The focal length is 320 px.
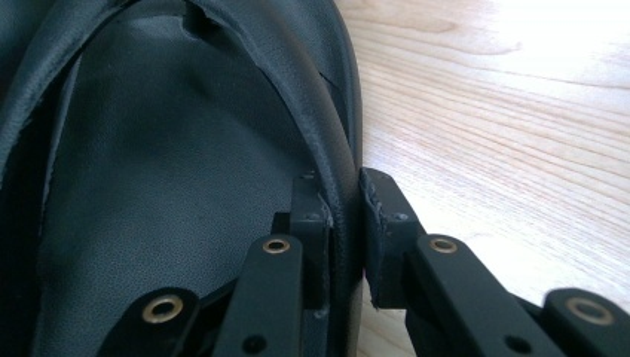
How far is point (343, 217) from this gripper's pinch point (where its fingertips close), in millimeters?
28

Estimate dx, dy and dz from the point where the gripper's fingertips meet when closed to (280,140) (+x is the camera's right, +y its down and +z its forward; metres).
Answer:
(-0.026, -0.025, 0.049)

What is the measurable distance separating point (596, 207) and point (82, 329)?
22.0 centimetres

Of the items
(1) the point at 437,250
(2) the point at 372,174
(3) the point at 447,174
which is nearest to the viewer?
(1) the point at 437,250

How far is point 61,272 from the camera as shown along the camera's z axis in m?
0.15

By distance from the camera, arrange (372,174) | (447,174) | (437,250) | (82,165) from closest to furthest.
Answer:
(437,250) < (372,174) < (447,174) < (82,165)

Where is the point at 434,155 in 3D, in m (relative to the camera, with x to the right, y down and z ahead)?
(0.055, -0.010, 0.147)

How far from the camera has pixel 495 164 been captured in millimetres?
141

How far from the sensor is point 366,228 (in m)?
0.09

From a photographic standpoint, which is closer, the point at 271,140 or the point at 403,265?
the point at 403,265

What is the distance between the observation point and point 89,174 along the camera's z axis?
16.6cm

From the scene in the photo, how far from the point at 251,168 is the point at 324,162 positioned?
0.270 feet

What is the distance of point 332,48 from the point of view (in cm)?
16.8

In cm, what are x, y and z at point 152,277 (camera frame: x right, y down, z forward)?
(-7.3, 4.5, 14.6)

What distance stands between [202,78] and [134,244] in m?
0.09

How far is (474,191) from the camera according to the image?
0.455 ft

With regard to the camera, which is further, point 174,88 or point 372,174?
point 174,88

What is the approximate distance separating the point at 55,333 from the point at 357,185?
0.15 metres

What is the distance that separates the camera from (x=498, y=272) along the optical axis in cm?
12.7

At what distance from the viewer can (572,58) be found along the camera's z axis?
5.94 inches

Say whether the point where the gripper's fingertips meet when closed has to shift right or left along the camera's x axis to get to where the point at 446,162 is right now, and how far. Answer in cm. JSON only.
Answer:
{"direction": "right", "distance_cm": 5.1}

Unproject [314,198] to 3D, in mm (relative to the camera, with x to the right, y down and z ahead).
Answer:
(0, 6, 88)

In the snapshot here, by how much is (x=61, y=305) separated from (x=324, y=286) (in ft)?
0.45

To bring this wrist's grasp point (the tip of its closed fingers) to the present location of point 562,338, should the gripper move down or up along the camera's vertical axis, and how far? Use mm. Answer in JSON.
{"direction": "down", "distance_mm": 20}

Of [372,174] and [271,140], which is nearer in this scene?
[372,174]

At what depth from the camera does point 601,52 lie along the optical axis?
0.490ft

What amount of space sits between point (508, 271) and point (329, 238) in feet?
0.29
